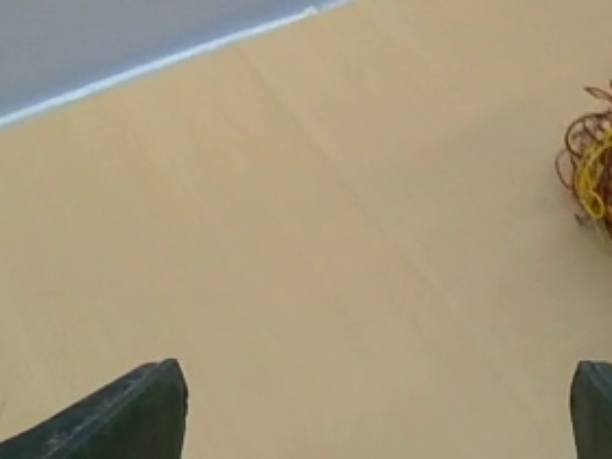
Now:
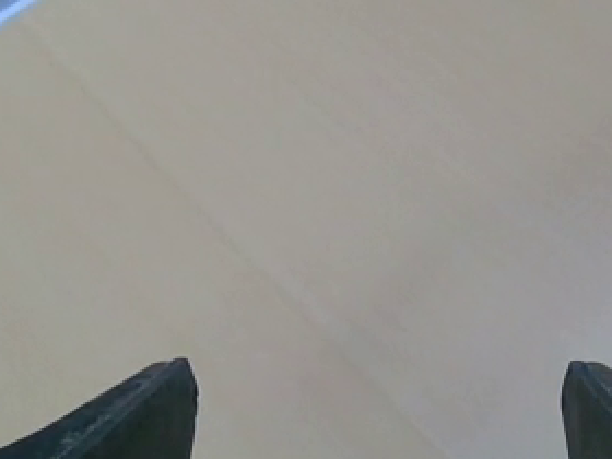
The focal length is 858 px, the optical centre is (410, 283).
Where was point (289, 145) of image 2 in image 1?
[444, 178]
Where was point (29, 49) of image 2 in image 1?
[241, 68]
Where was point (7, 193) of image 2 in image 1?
[208, 169]
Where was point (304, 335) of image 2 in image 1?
[438, 319]
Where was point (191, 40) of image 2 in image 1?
[374, 87]
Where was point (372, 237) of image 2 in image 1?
[504, 257]
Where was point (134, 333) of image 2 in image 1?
[297, 291]
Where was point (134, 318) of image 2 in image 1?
[299, 280]
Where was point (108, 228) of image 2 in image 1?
[287, 210]
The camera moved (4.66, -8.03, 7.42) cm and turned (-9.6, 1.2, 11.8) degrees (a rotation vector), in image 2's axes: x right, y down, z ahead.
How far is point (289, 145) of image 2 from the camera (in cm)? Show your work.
In image 1: (444, 178)
Lens distortion: small
Corrected for the turn = (444, 178) rotated by (9.6, -1.2, -11.8) degrees = (389, 26)
Shift in y = 26 - 145 = -119 px
Pixels from centre = 26 - 283 = -257 px
Depth = (focal length × move down - pixels from centre × move ahead) / shift = (858 × (-8.03) - (-257) × 7.42) / (-119) = (-6889.74 - (-1906.94)) / (-119) = -4982.8 / (-119) = 41.9 cm
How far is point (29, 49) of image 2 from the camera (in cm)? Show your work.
In image 1: (241, 68)
Lens distortion: small
Corrected for the turn = (241, 68) rotated by (9.6, -1.2, -11.8) degrees = (154, -49)
Shift in x = 154 - 29 = 125 px
Pixels from centre = 154 - 410 = -256 px
Depth = (focal length × move right - pixels from centre × move ahead) / shift = (858 × 4.66 - (-256) × 7.42) / 125 = (3998.28 - (-1899.52)) / 125 = 5897.8 / 125 = 47.2 cm
